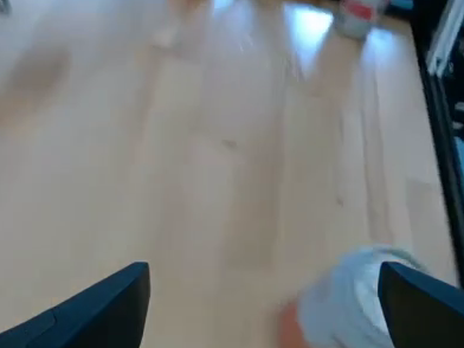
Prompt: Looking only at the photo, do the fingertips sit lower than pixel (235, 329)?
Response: No.

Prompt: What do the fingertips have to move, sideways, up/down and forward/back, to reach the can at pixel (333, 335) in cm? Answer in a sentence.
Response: 5.2 cm to the right, 8.8 cm down and 8.8 cm forward to get there.

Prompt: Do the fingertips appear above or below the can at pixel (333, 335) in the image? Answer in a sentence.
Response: In the image, the fingertips are above the can at pixel (333, 335).

